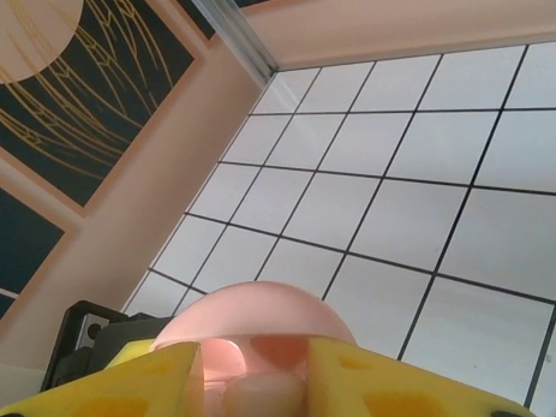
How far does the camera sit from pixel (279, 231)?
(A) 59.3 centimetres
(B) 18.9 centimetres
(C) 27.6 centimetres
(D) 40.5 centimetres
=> (A)
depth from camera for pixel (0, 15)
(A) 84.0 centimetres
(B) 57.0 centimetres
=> (B)
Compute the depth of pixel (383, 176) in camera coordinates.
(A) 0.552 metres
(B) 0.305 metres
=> (A)
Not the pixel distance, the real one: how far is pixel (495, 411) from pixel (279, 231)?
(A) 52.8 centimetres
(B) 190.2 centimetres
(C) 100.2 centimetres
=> (A)
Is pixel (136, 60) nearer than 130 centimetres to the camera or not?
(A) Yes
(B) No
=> (A)
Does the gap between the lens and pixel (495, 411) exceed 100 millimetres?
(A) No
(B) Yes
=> (A)
